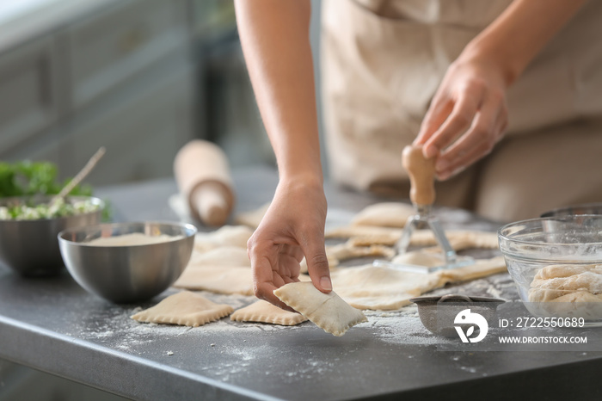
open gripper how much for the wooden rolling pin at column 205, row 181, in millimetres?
73 mm
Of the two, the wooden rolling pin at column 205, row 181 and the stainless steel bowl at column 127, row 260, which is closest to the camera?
The stainless steel bowl
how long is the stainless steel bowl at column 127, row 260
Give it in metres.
0.121 m
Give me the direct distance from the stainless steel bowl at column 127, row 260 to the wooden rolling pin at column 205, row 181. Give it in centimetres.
49.2 cm
